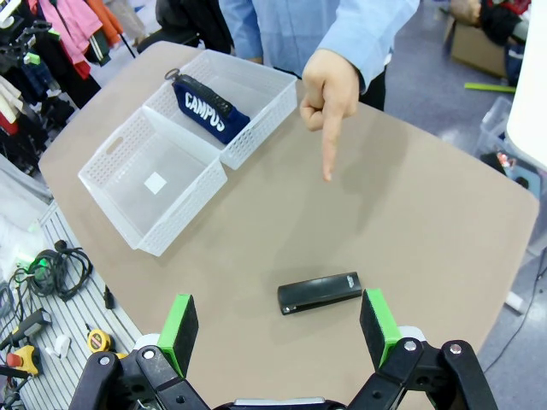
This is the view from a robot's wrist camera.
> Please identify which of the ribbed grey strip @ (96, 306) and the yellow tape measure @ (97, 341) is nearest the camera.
the yellow tape measure
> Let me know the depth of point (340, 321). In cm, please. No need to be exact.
approximately 42 cm
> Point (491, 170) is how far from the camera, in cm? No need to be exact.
approximately 45 cm
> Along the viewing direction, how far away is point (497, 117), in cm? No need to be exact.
approximately 144 cm
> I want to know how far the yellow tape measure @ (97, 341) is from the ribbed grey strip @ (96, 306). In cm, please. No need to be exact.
approximately 12 cm
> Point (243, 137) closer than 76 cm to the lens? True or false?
true
